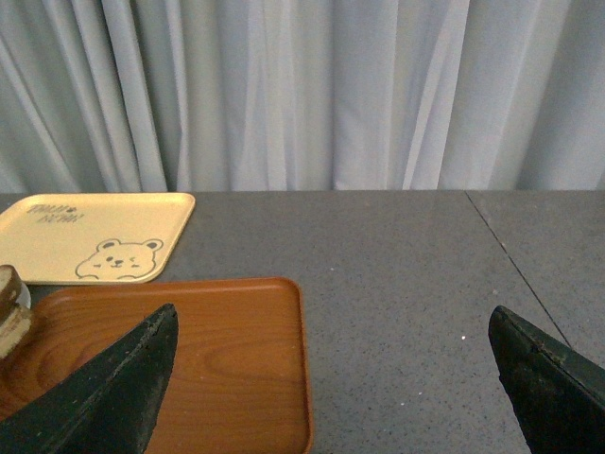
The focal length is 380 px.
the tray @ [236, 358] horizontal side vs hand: left
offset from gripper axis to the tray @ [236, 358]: 75 millimeters to the left, then 229 millimeters down
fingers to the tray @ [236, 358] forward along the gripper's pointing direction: 186 millimeters
